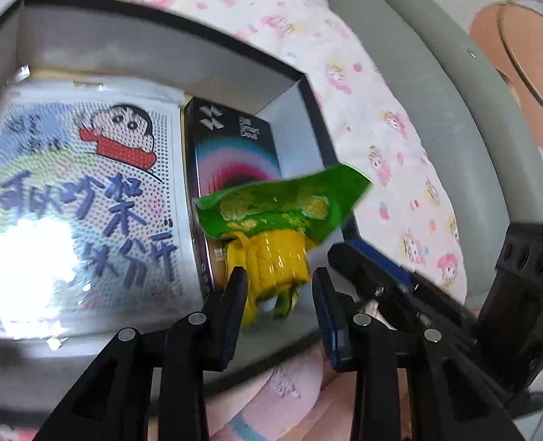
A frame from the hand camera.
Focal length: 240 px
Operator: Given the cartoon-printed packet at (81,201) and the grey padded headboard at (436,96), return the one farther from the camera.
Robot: That's the grey padded headboard.
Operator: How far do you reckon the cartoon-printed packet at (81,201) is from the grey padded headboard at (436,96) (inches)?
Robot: Looks like 35.6 inches.
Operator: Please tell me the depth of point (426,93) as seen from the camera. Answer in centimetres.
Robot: About 59.1 centimetres from the camera.
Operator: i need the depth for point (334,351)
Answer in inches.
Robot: I'd estimate 2.7 inches.
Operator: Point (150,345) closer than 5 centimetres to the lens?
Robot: No
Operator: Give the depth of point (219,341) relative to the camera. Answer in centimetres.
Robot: The depth is 7.2 centimetres.
